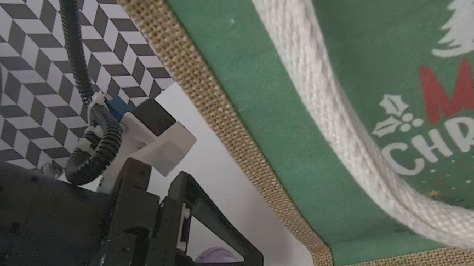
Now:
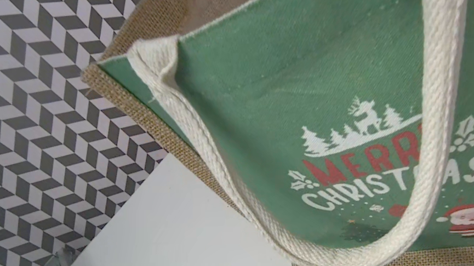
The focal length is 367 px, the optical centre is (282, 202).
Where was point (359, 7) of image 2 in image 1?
out of view
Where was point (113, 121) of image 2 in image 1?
[122, 34]
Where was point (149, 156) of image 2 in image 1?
[156, 82]
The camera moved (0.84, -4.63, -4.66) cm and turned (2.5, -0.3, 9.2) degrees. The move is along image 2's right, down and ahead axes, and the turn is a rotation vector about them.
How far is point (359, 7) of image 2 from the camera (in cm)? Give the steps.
Same point in image 1: out of view, so can't triangulate
Depth ≈ 12.8 cm
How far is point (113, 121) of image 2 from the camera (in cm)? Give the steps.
Same point in image 1: (122, 34)
Lens distortion: small, but non-square pixels can throw off triangulation
Depth ≈ 60.8 cm
